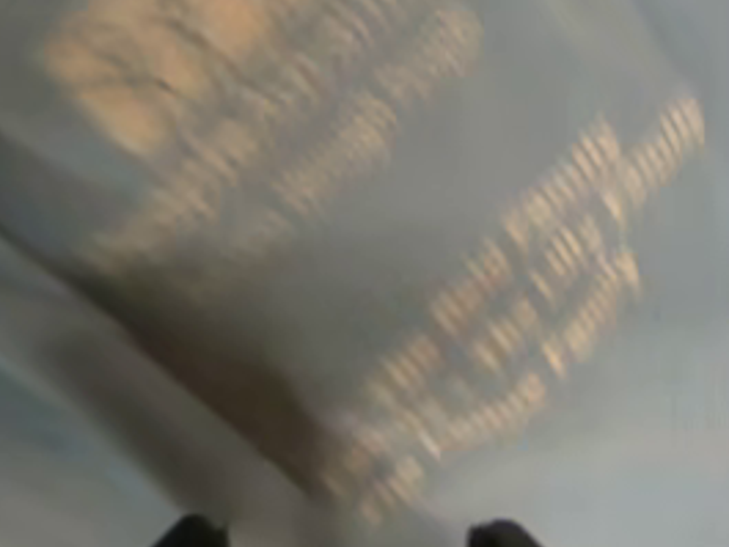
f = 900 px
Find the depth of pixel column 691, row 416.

About 15.7 centimeters.

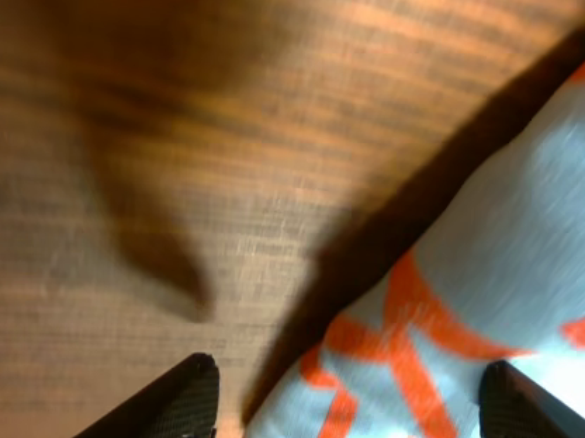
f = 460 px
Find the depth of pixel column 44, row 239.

About 9.3 centimeters.

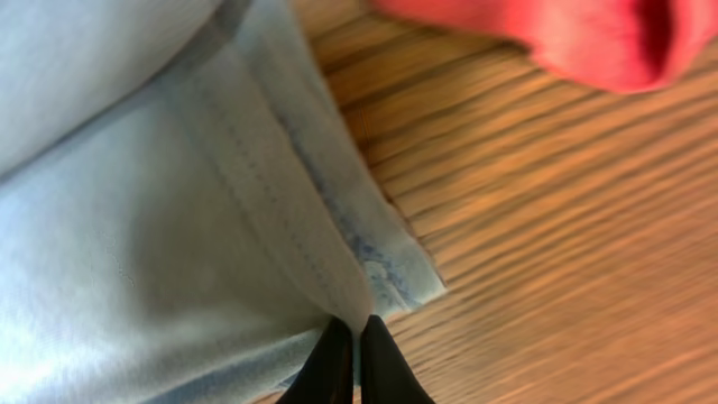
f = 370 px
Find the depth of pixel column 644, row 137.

About 9.6 centimeters.

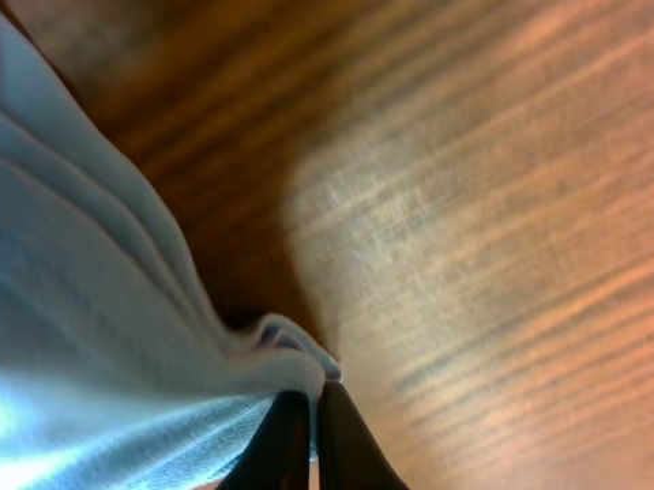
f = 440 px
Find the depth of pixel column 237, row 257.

About 7.7 centimeters.

